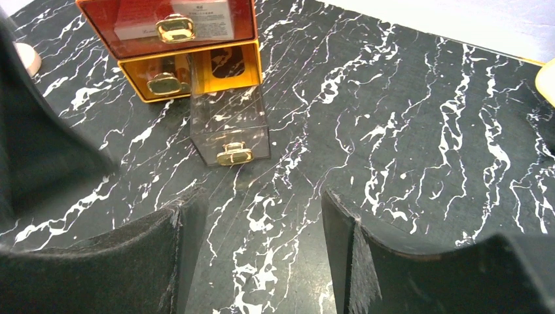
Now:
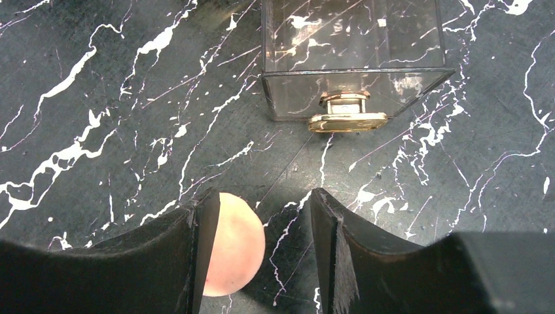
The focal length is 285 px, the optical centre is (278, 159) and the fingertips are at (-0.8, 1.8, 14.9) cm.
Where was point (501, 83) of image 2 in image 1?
[324, 135]
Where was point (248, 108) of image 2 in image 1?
[193, 163]
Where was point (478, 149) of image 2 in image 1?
[316, 167]
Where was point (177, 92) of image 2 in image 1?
[154, 159]
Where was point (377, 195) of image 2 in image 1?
[265, 197]
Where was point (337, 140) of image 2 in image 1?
[241, 172]
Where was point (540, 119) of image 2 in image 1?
[345, 149]
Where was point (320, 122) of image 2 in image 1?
[221, 157]
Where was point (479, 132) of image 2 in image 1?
[315, 159]
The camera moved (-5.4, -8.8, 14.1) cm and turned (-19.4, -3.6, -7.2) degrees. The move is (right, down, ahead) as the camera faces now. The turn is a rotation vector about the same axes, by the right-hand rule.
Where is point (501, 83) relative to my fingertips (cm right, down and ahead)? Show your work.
Match in image 1: (324, 135)
Lens distortion: small
With the camera's turn undone = (324, 135) rotated by (19.4, 3.6, 7.2) degrees = (357, 38)
Disparity in x = 357 - 501 = -144 px
Pixels from centre = 357 - 278 = 79 px
Depth = (focal length · move right - pixels from centre · move ahead) / disparity = (285 · (-5.4) - 79 · 14.1) / (-144) = (-1539 - 1113.9) / (-144) = -2652.9 / (-144) = 18.4 cm
Right of the camera ≈ 14.6 cm
Down from the camera ≈ -5.0 cm
Offset = (right, down, depth) - fingertips = (14.6, -5.0, 18.4) - (-0.8, 1.8, 14.9) = (15.4, -6.8, 3.5) cm
Is that point where the fingertips would close? no
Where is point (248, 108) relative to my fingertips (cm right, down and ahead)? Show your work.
Match in image 1: (193, 163)
Lens distortion: small
With the camera's turn undone = (193, 163) rotated by (19.4, 3.6, 7.2) degrees = (214, 54)
Disparity in y = 54 - 108 = -54 px
Pixels from centre = 54 - 159 = -105 px
Depth = (focal length · move down - pixels from centre · move ahead) / disparity = (285 · (-8.8) - (-105) · 14.1) / (-54) = (-2508 - (-1480.5)) / (-54) = -1027.5 / (-54) = 19.0 cm
Right of the camera = (x - centre x) · depth / focal length = (248 - 278) · 19.0 / 285 = -2.0 cm
Down from the camera = (y - centre y) · depth / focal length = (108 - 159) · 19.0 / 285 = -3.4 cm
Offset = (right, down, depth) - fingertips = (-2.0, -3.4, 19.0) - (-0.8, 1.8, 14.9) = (-1.2, -5.2, 4.1) cm
Is that point where the fingertips would close? no
